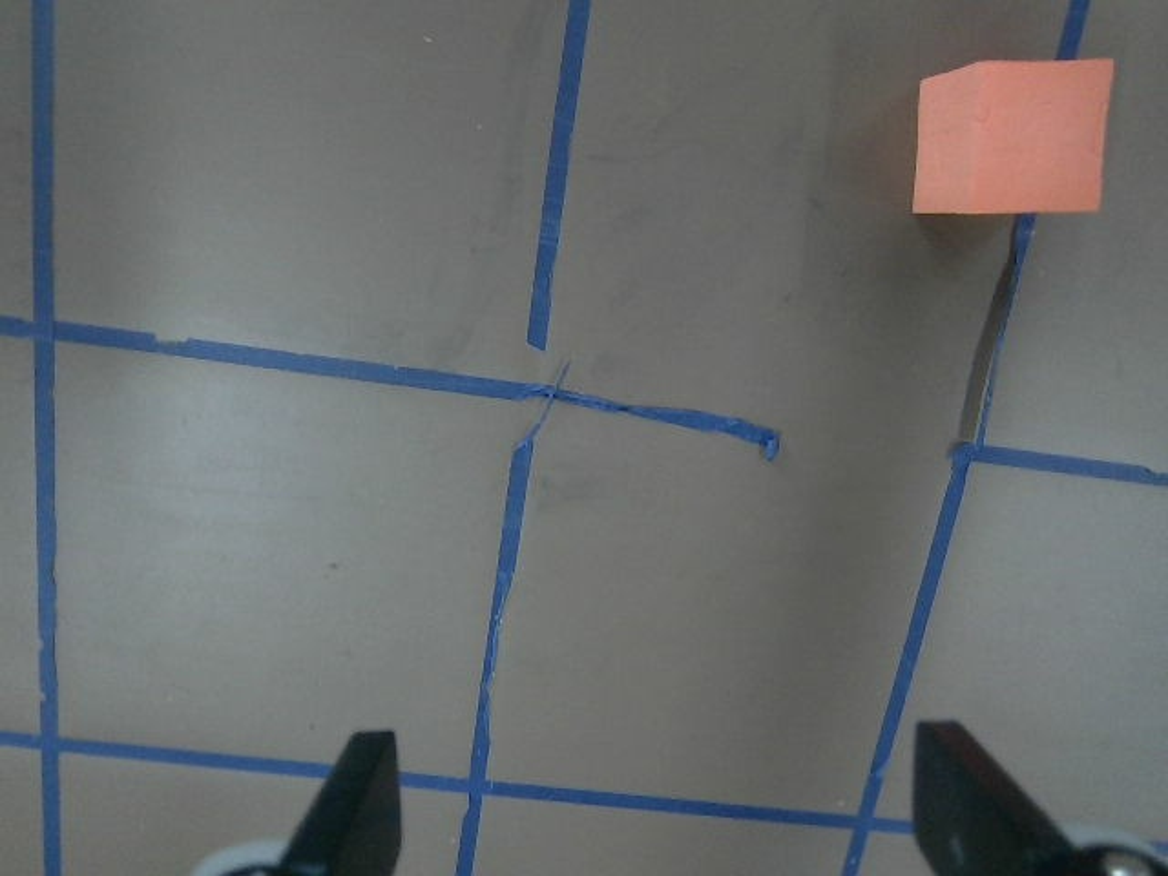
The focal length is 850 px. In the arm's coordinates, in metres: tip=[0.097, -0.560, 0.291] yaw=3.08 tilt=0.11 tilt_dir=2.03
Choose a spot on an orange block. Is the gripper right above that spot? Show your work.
Orange block: at (1011, 132)
Spot straight below the gripper: (585, 442)
Offset right in the picture ≈ 0.186 m
Offset up in the picture ≈ 0.144 m
Picture right, in the arm's axes = (cos(yaw), sin(yaw)) = (cos(3.08), sin(3.08)) = (-0.998, 0.062)
Picture up, in the arm's axes = (-sin(yaw), cos(yaw)) = (-0.062, -0.998)
Move = offset right × picture right + offset up × picture up = 0.186 × (-0.998, 0.062) + 0.144 × (-0.062, -0.998) = (-0.195, -0.132) m
Goal = tip + move = (0.097, -0.560) + (-0.195, -0.132) = (-0.098, -0.692) m
Length of the move = √((-0.195)² + (-0.132)²) = 0.235 m
Lined up (within 0.02 m)? 0.235 ≥ 0.02, so no
